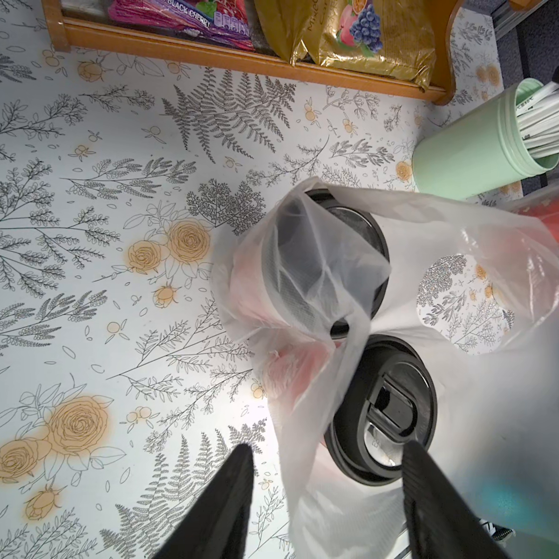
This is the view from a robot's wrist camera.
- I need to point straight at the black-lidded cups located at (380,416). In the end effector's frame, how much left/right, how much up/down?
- 3.5 cm right, then 6.9 cm down
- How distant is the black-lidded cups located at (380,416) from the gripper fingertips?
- 10.6 cm
